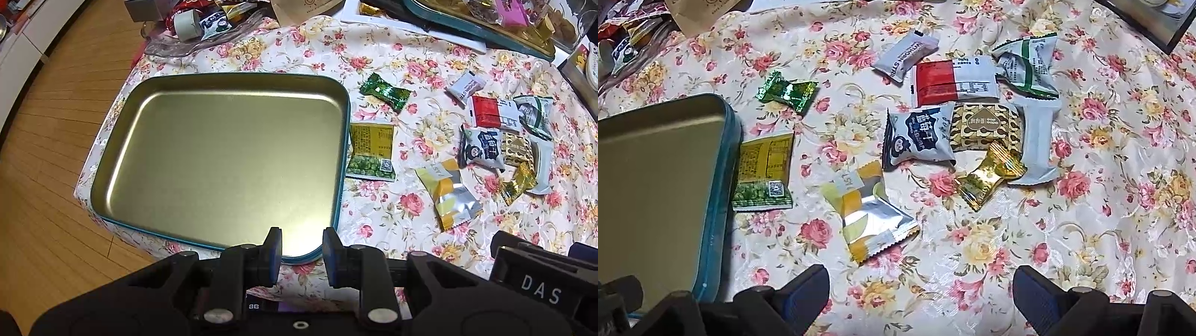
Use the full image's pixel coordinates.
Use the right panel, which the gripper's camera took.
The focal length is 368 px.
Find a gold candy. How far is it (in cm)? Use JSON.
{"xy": [987, 175], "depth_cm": 27.7}
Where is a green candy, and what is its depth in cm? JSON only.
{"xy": [787, 90], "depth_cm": 31.6}
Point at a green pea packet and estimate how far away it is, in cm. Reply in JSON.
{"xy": [764, 171], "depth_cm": 28.6}
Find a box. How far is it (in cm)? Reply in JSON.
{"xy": [1132, 4], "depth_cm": 35.0}
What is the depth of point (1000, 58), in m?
0.326
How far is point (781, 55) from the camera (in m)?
0.351
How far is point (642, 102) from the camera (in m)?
0.339
